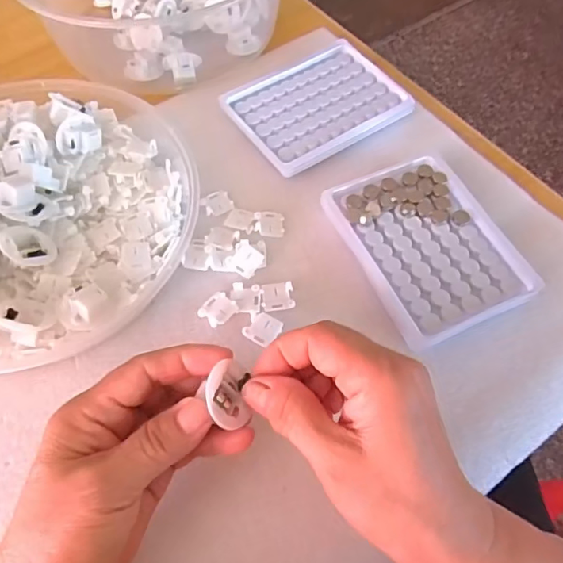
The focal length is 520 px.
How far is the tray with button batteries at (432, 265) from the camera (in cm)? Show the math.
Opposite edges: (386, 169), (480, 321)
Physical span: about 12.2 cm
Apparent span = sqrt((480 - 386)^2 + (321 - 169)^2) = 179 px
Distance = focal length * physical span / apparent span = 520 * 12.2 / 179 = 35.4 cm
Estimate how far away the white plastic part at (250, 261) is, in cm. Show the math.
Opposite edges: (247, 239), (247, 279)
Physical span: about 2.8 cm
Apparent span = 279 - 239 = 40 px
Distance = focal length * physical span / apparent span = 520 * 2.8 / 40 = 36.4 cm
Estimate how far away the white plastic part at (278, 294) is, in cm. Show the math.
Opposite edges: (261, 305), (294, 300)
Physical span: about 2.2 cm
Apparent span = sqrt((294 - 261)^2 + (305 - 300)^2) = 33 px
Distance = focal length * physical span / apparent span = 520 * 2.2 / 33 = 34.7 cm
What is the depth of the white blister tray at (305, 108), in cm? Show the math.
Opposite edges: (250, 141), (381, 71)
Physical span: about 12.1 cm
Apparent span = sqrt((381 - 250)^2 + (141 - 71)^2) = 149 px
Distance = focal length * physical span / apparent span = 520 * 12.1 / 149 = 42.2 cm
